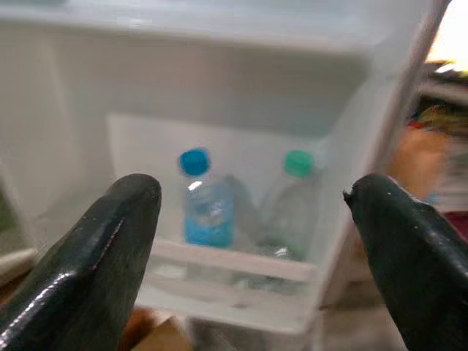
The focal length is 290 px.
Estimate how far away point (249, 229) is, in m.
0.34
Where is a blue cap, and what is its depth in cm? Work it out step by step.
Pixel: (194, 161)
Opposite edges: (180, 166), (209, 158)
Apparent size = sqrt((209 - 180)^2 + (166 - 158)^2) = 30 px
Real size ≈ 3.0 cm
Distance = focal length * real size / apparent size = 290 * 3.0 / 30 = 29.0 cm
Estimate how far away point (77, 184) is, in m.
0.38
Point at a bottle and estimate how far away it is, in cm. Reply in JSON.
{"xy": [208, 206], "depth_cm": 30.8}
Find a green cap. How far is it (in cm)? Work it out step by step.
Pixel: (297, 161)
Opposite edges: (285, 159), (312, 167)
Apparent size = sqrt((312 - 285)^2 + (167 - 159)^2) = 28 px
Real size ≈ 2.7 cm
Distance = focal length * real size / apparent size = 290 * 2.7 / 28 = 28.0 cm
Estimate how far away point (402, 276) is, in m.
0.07
